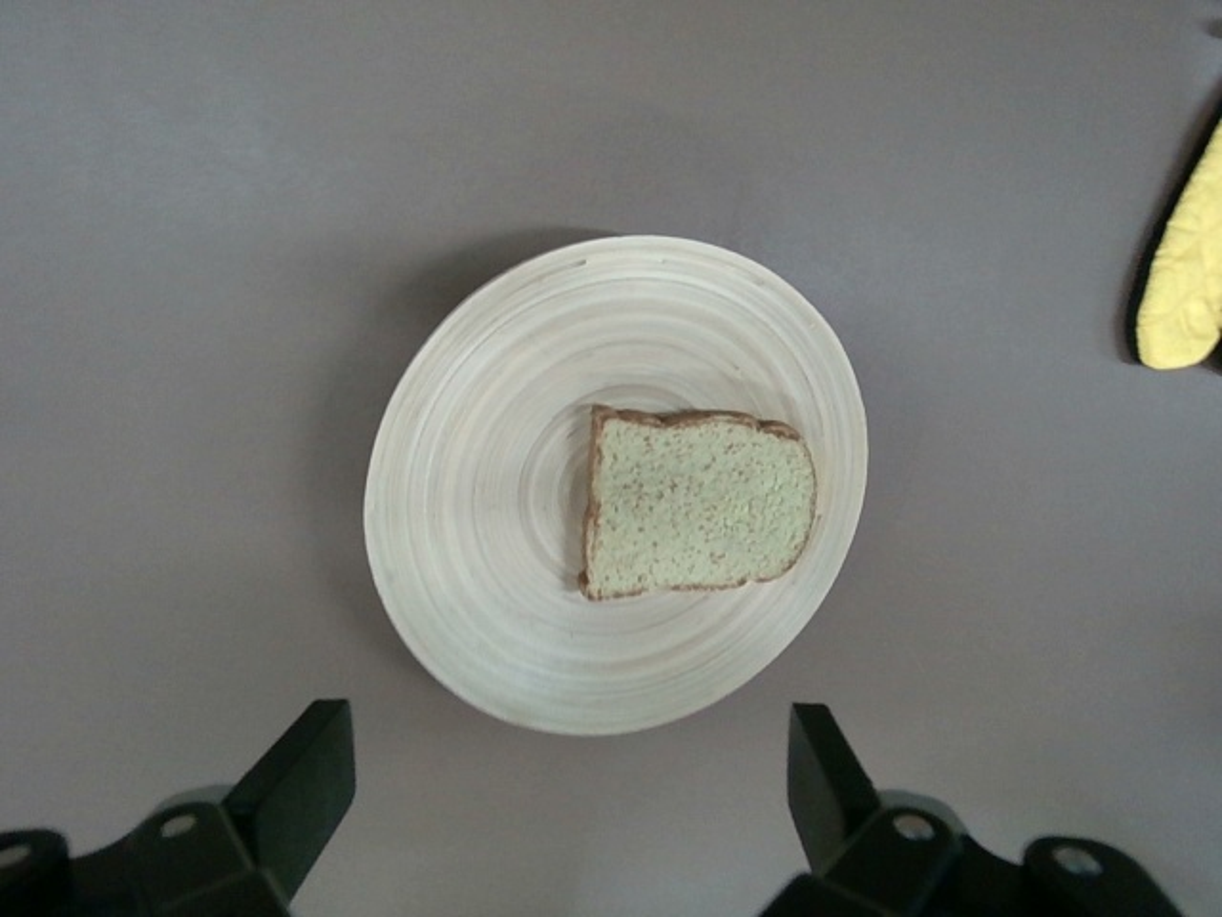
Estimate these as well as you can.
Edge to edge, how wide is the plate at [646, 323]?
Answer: 30.1 centimetres, roughly.
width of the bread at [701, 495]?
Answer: Maybe 14.3 centimetres.
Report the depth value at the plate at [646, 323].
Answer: 41.8 centimetres from the camera.
